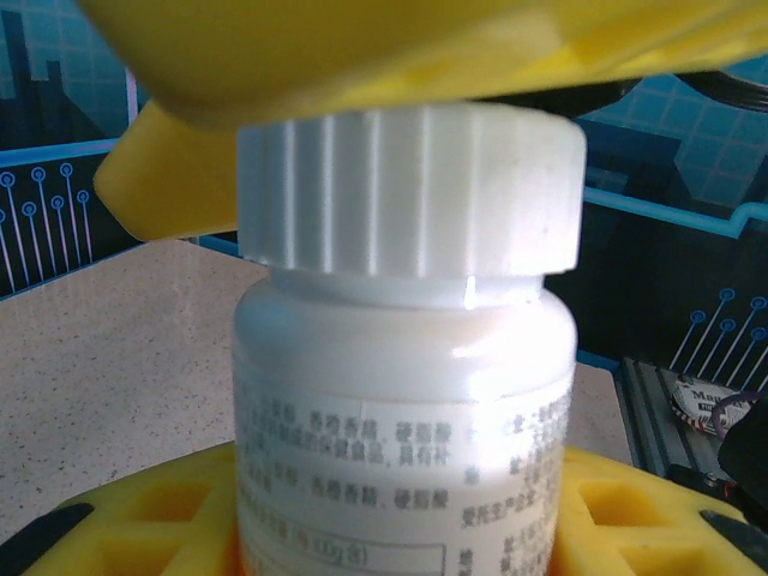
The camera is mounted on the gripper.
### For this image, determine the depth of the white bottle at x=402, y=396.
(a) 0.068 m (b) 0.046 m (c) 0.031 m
(b)

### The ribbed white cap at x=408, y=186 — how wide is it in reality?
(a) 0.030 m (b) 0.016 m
(b)

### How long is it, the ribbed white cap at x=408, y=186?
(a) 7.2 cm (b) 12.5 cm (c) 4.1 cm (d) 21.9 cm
(c)

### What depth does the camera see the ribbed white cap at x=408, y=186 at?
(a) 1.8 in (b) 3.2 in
(a)

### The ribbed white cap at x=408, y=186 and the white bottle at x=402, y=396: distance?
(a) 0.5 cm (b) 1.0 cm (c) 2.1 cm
(c)

